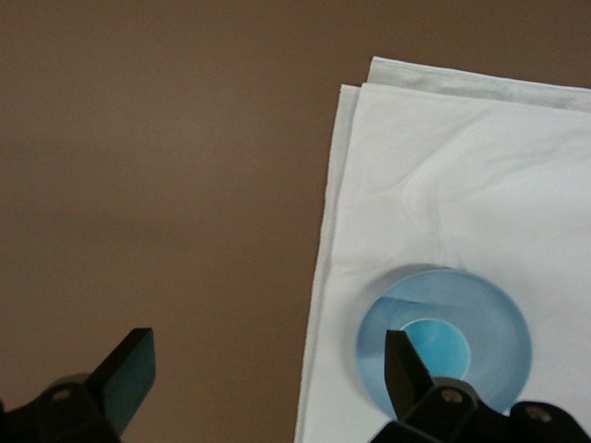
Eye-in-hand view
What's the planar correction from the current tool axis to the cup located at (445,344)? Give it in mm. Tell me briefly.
The gripper should go 187mm right and 127mm down.
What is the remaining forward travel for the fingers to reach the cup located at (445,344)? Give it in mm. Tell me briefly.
The cup located at (445,344): 283mm.
